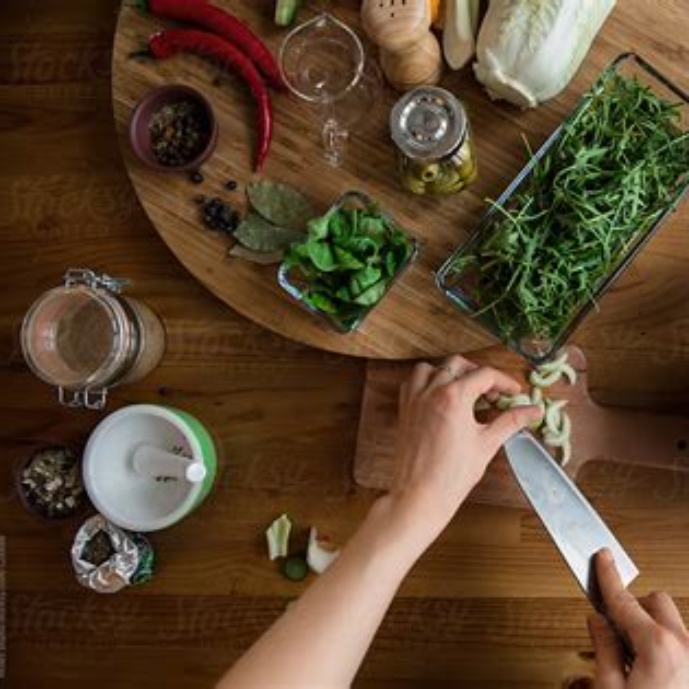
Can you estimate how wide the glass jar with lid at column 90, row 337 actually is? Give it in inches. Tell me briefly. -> 4.7 in or so.
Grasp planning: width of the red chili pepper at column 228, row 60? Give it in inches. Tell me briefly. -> I'd put it at 0.7 in.
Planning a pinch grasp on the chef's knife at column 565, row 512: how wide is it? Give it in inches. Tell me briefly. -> Close to 1.6 in.
